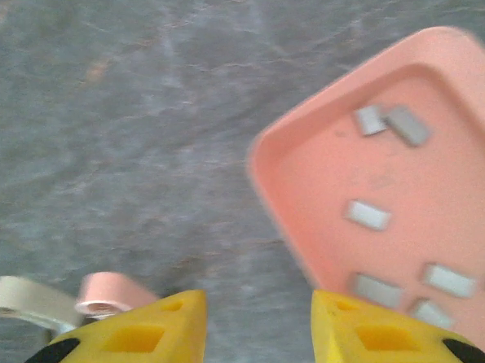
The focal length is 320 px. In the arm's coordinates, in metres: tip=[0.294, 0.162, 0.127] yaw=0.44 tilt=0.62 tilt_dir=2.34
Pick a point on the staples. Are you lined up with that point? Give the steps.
Staples: pixel (369, 215)
Spot straight below the gripper: (298, 262)
Error right in the picture ≈ 0.044 m
Error up in the picture ≈ 0.029 m
Picture right, in the arm's axes = (cos(yaw), sin(yaw)) = (cos(0.44), sin(0.44)) = (0.905, 0.426)
Picture up, in the arm's axes = (-sin(yaw), cos(yaw)) = (-0.426, 0.905)
Move = error right × picture right + error up × picture up = 0.044 × (0.905, 0.426) + 0.029 × (-0.426, 0.905) = (0.027, 0.045) m
Goal = tip + move = (0.294, 0.162) + (0.027, 0.045) = (0.321, 0.207) m
Length of the move = √(0.027² + 0.045²) = 0.052 m
Lined up (within 0.02 m)? 0.052 ≥ 0.02, so no
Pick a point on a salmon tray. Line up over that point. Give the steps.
Salmon tray: pixel (275, 188)
Spot straight below the gripper: (298, 262)
Error right in the picture ≈ -0.013 m
Error up in the picture ≈ 0.047 m
Picture right, in the arm's axes = (cos(yaw), sin(yaw)) = (cos(0.44), sin(0.44)) = (0.905, 0.426)
Picture up, in the arm's axes = (-sin(yaw), cos(yaw)) = (-0.426, 0.905)
Move = error right × picture right + error up × picture up = -0.013 × (0.905, 0.426) + 0.047 × (-0.426, 0.905) = (-0.032, 0.037) m
Goal = tip + move = (0.294, 0.162) + (-0.032, 0.037) = (0.262, 0.199) m
Length of the move = √((-0.032)² + 0.037²) = 0.049 m
Lined up to begin with (within 0.02 m)? 0.049 ≥ 0.02, so no
